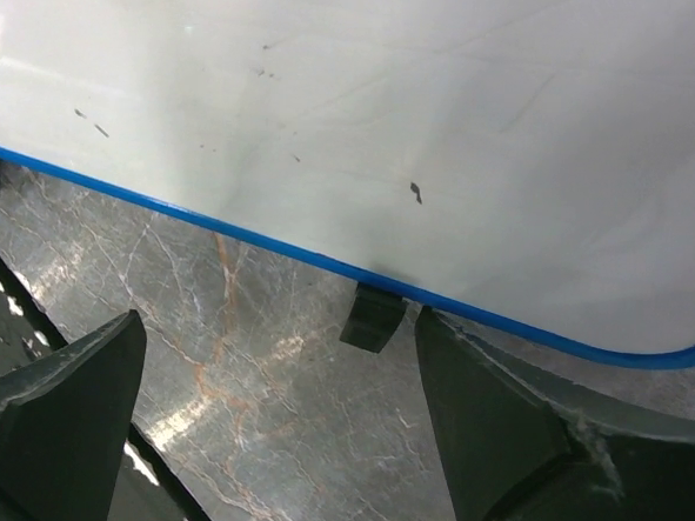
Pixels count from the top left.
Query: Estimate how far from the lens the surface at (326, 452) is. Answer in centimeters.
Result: 18.5 cm.
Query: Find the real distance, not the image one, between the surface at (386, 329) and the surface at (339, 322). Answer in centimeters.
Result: Close to 2.8 cm.
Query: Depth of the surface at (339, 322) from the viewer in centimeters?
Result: Roughly 17.2 cm.
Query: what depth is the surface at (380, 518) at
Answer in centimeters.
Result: Maybe 18.8 cm.
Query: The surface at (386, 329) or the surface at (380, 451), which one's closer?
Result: The surface at (386, 329) is closer to the camera.
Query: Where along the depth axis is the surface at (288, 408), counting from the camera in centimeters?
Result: 18.4 cm, roughly.
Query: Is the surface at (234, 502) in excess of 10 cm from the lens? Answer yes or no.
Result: yes
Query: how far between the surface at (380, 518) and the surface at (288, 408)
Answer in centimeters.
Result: Around 5.3 cm, point to point.
